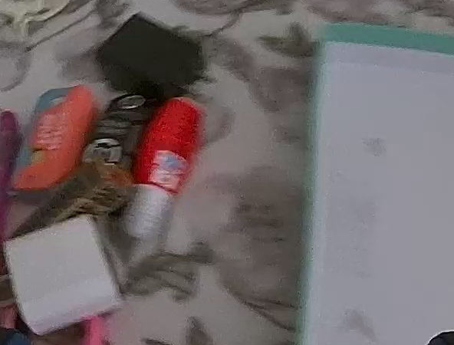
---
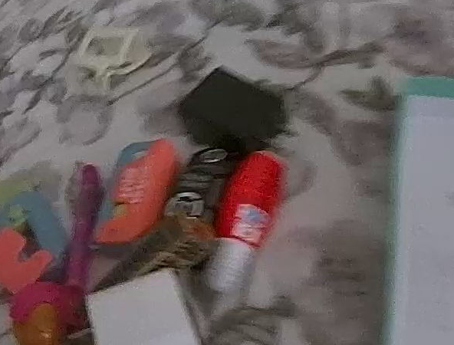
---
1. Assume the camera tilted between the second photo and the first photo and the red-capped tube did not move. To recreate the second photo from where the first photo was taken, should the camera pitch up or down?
up
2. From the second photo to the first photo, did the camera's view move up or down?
down
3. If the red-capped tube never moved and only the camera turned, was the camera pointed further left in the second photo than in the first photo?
yes
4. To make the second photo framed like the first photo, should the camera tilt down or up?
down
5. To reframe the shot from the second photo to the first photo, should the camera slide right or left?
right
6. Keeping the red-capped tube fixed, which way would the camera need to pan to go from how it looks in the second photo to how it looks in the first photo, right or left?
right
